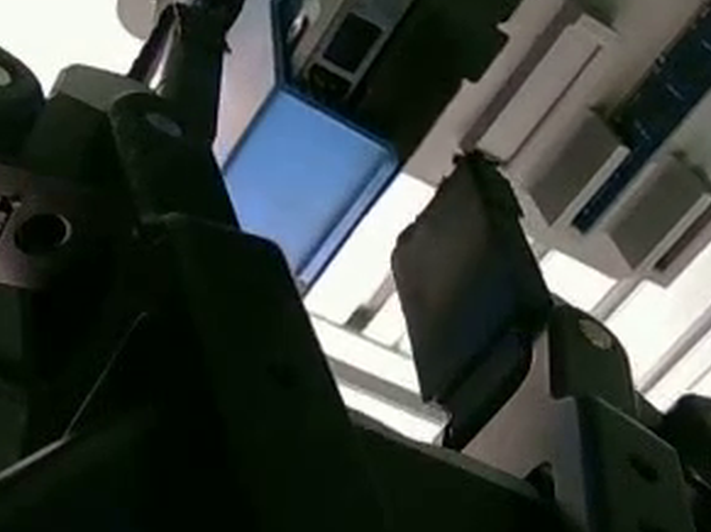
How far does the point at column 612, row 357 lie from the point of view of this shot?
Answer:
About 12.3cm
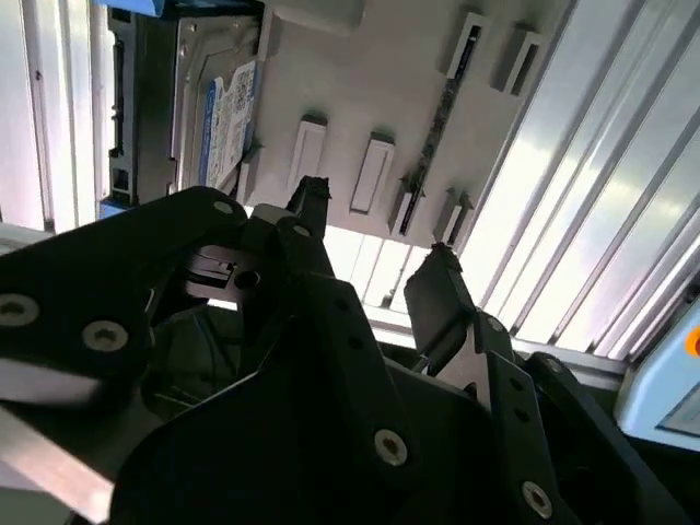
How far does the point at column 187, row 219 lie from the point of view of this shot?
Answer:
About 9.4cm
